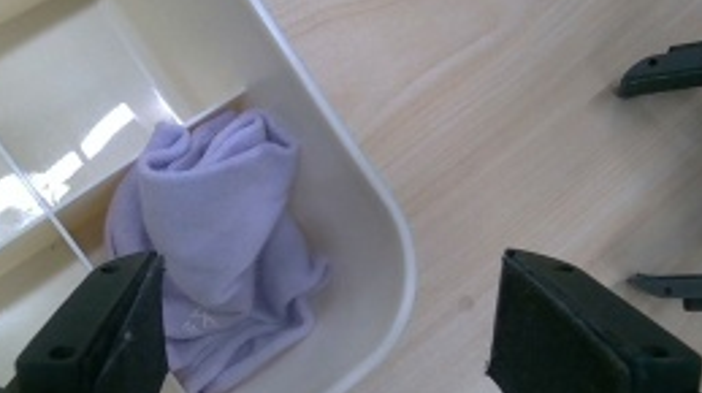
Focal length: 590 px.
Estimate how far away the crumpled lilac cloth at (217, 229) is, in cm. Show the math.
Real size ≈ 6.6 cm
Edge pixels: (161, 123), (282, 350)
Apparent size = √((282 - 161)² + (350 - 123)²) = 257 px
Depth = focal length · real size / apparent size = 590 · 6.6 / 257 = 15.2 cm
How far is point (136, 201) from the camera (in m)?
0.144
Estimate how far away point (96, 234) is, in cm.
17.9
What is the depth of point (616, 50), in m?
0.249
